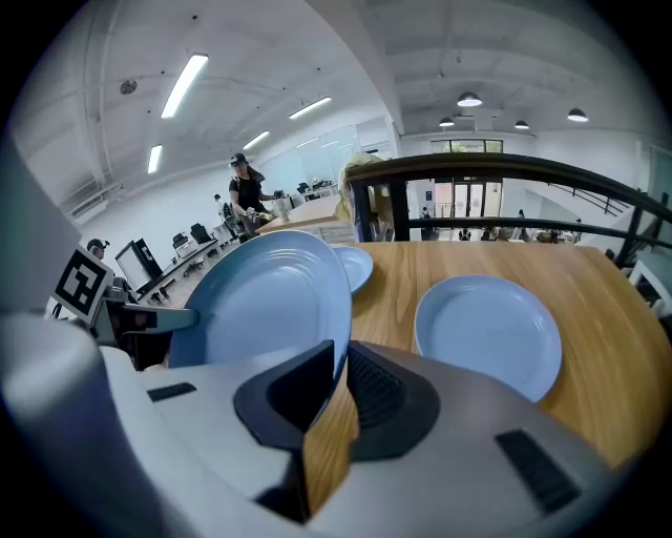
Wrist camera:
Point to the held plate, then give the depth in mm.
(269, 299), 168 mm
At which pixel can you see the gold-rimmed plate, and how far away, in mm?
Can't see any gold-rimmed plate.
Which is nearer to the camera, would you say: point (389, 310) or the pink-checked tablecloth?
Not found.
Is the gap between the camera and point (240, 253) smaller than 300 mm? Reply YES or NO.
YES.
